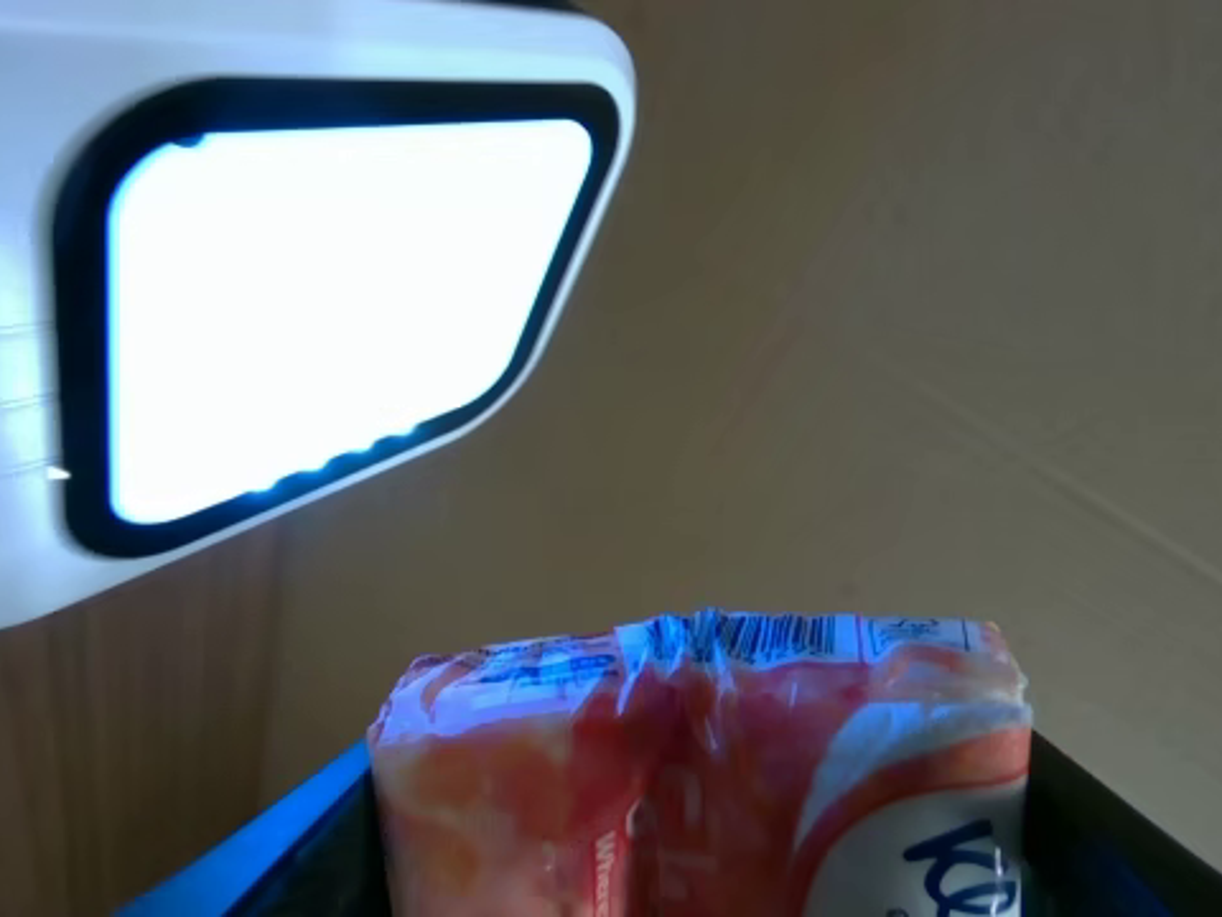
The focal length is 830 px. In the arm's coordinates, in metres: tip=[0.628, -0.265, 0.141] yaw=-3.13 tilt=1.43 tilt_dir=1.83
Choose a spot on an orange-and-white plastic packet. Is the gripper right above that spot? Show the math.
Orange-and-white plastic packet: at (706, 750)
Going straight down, the gripper lands at: (46, 397)
Offset right in the picture ≈ 0.009 m
Offset up in the picture ≈ 0.017 m (measured parallel to the ground, though from here the point appears below the landing spot)
Picture right, in the arm's axes = (cos(yaw), sin(yaw)) = (cos(-3.13), sin(-3.13)) = (-1.000, -0.012)
Picture up, in the arm's axes = (-sin(yaw), cos(yaw)) = (0.012, -1.000)
Move = offset right * picture right + offset up * picture up = 0.009 * (-1.000, -0.012) + 0.017 * (0.012, -1.000) = (-0.009, -0.017) m
Target = tip + move = (0.628, -0.265) + (-0.009, -0.017) = (0.619, -0.282) m
Length of the move = sqrt((-0.009)^2 + (-0.017)^2) = 0.019 m
Lined up (within 0.02 m)? 0.019 < 0.02, so yes
